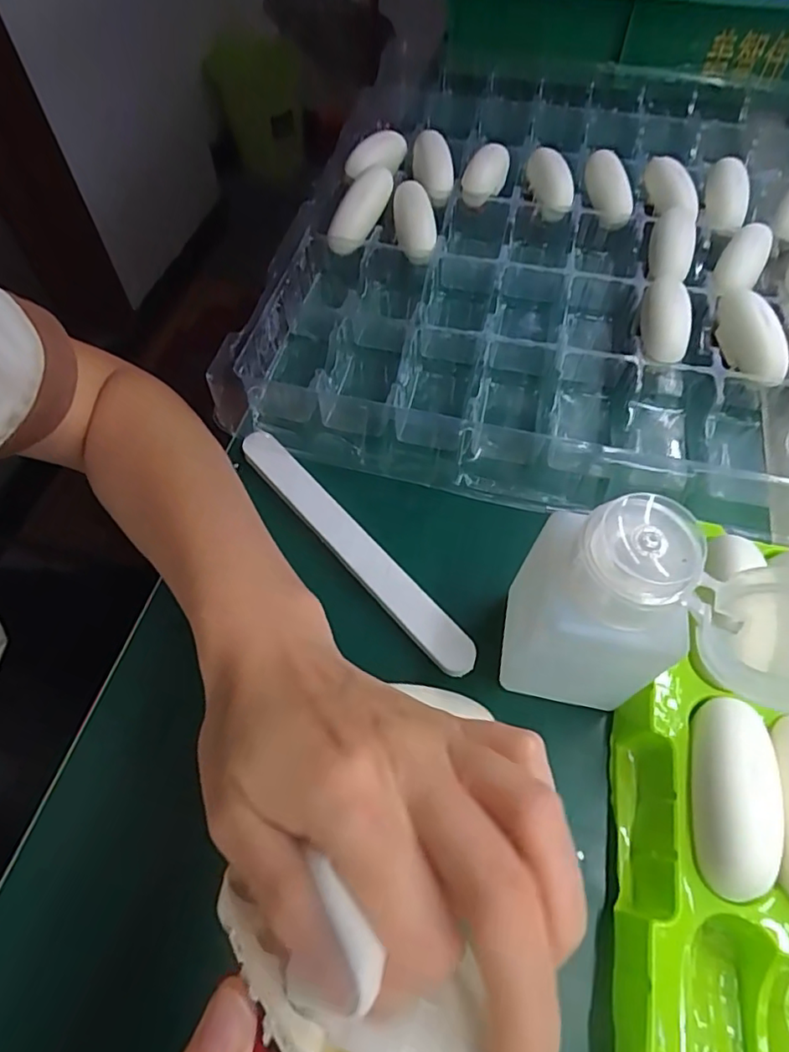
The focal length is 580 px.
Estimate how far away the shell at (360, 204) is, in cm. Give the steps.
Endpoints: (385, 167), (333, 252)
True size: about 6.8 cm
Apparent size = sqrt((385 - 333)^2 + (252 - 167)^2) = 100 px
Distance from the camera = focal length * true size / apparent size = 580 * 6.8 / 100 = 39.4 cm
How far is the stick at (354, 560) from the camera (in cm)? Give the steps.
Endpoints: (244, 437), (470, 670)
True size: about 16.4 cm
Apparent size = sqrt((470 - 244)^2 + (670 - 437)^2) = 325 px
Distance from the camera = focal length * true size / apparent size = 580 * 16.4 / 325 = 29.3 cm
